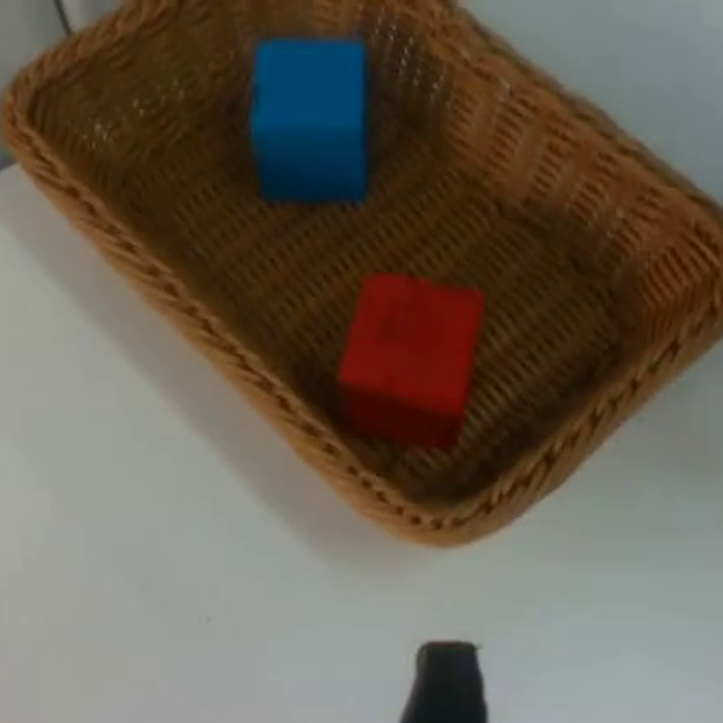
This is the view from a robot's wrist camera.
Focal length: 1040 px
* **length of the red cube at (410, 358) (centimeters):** 7.0
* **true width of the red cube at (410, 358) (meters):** 0.048
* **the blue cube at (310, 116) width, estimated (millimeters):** 50
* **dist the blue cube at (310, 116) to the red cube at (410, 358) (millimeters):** 125
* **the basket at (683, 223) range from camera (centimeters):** 42.9
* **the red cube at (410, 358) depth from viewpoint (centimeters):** 39.9
